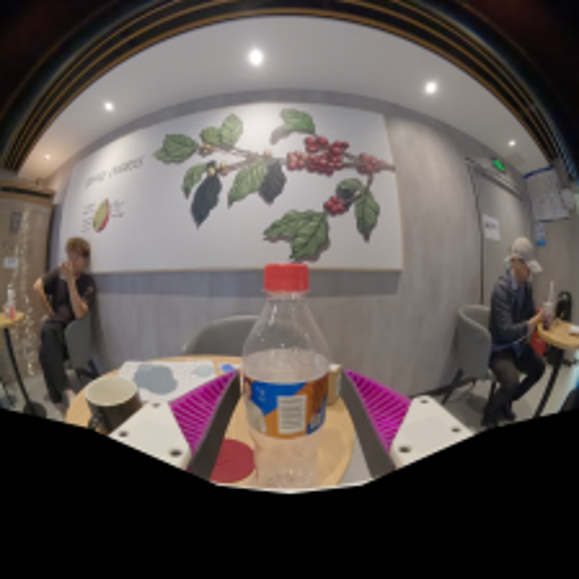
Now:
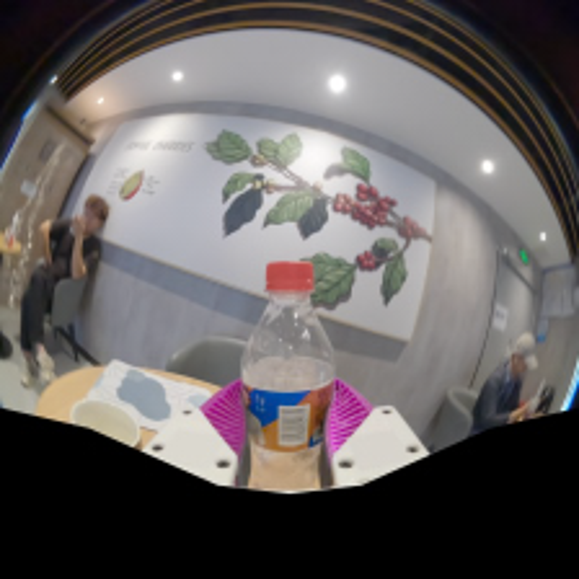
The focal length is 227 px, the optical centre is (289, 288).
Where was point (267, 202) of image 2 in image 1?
[225, 183]
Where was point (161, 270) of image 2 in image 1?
[152, 278]
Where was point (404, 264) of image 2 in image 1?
[373, 199]
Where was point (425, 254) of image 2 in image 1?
[392, 184]
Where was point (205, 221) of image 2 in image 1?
[176, 220]
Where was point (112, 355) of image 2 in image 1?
hidden
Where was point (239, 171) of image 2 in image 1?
[191, 166]
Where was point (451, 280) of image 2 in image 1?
[426, 201]
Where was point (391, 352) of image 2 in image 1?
[388, 285]
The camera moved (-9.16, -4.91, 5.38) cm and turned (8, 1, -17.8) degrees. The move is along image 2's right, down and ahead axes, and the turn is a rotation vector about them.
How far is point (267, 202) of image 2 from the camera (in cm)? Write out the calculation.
Same point in image 1: (225, 183)
Lens distortion: too large to triangulate
Estimated depth ≈ 124.6 cm
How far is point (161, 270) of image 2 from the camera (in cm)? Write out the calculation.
Same point in image 1: (152, 278)
Lens distortion: too large to triangulate
Estimated depth ≈ 124.8 cm
